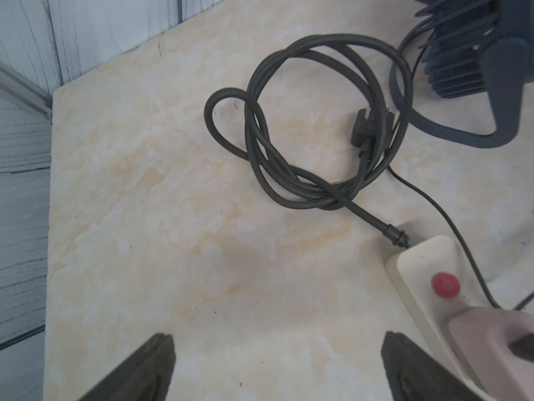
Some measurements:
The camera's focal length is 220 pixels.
- jaw tip to the small red button near (447, 286) distance (meters): 0.136
